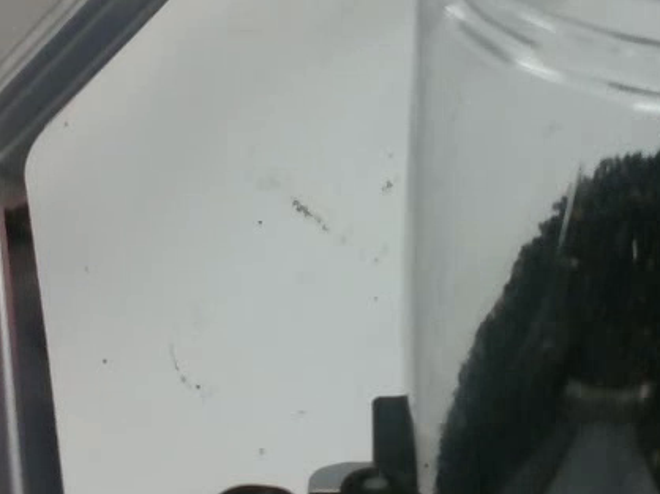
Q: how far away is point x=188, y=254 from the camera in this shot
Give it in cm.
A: 58.4 centimetres
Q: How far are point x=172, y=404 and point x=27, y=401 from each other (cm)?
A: 31.8 centimetres
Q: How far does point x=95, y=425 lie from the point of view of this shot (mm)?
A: 574 millimetres
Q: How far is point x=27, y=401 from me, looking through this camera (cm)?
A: 80.6 centimetres
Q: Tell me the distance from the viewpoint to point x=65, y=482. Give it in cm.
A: 56.9 centimetres
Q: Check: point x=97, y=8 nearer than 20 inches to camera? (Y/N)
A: N
